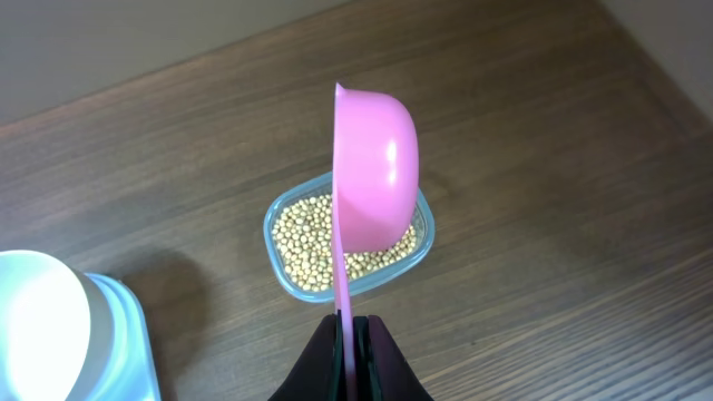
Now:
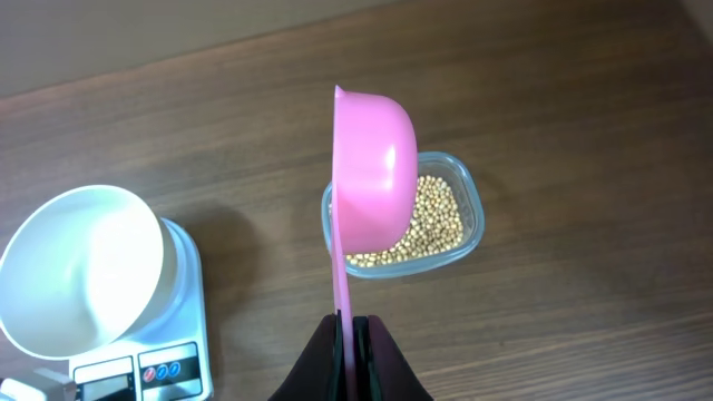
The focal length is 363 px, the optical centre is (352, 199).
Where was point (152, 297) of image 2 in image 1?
[82, 369]
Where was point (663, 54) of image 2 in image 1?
[576, 35]
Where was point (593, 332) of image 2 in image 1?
[558, 314]
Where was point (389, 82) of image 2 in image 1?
[321, 94]
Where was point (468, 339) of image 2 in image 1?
[439, 344]
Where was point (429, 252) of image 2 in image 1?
[384, 263]
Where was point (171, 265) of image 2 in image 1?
[105, 326]
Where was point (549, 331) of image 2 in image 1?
[517, 321]
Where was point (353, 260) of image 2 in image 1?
[306, 285]
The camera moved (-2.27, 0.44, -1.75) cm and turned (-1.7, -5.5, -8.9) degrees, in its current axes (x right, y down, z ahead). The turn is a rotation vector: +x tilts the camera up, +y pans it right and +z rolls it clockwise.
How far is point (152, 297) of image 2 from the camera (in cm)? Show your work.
In image 1: (82, 369)
Lens distortion: small
Corrected for the turn = (82, 369) rotated by (1.7, 5.5, 8.9) degrees = (115, 308)
Shift in x = 115 - 152 = -37 px
Pixels from centre = 115 - 352 = -237 px
Depth = (focal length × move right - pixels from centre × move ahead) / shift = (363 × (-2.27) - (-237) × (-1.75)) / (-37) = (-824.01 - 414.75) / (-37) = -1238.76 / (-37) = 33.5 cm
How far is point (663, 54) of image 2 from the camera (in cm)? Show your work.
In image 1: (576, 35)
Lens distortion: small
Corrected for the turn = (576, 35) rotated by (1.7, 5.5, 8.9) degrees = (657, 52)
Shift in x = 657 - 663 = -6 px, too small to triangulate
Estimated depth ≈ 48.7 cm
